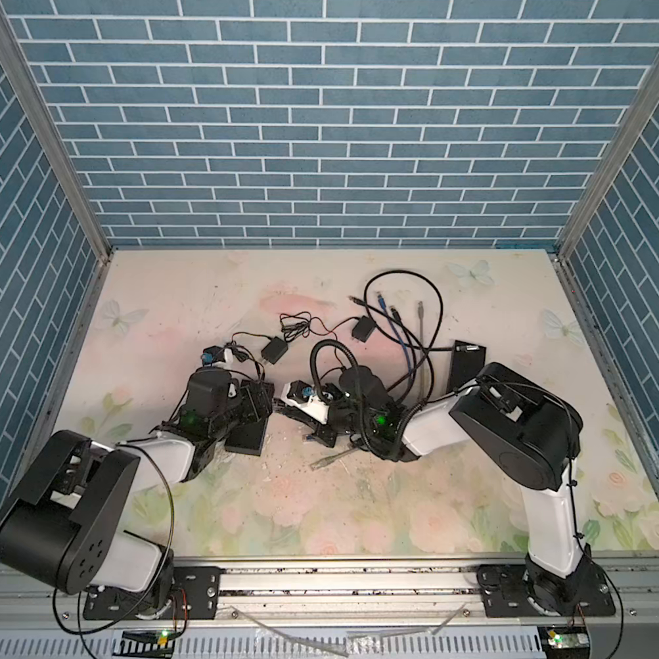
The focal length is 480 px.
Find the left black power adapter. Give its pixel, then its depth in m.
(276, 349), 1.030 m
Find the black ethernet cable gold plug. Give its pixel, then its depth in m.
(366, 305), 1.116 m
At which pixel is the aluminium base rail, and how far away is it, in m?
(216, 618), 0.733 m
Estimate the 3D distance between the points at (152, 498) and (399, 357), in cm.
54.9
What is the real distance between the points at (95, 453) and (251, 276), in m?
0.710
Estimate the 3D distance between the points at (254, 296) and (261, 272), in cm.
7.3
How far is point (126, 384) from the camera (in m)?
0.993
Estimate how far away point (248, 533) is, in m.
0.814
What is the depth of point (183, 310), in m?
1.122
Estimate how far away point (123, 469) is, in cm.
46.9
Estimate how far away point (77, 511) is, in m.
0.448
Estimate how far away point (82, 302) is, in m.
1.191
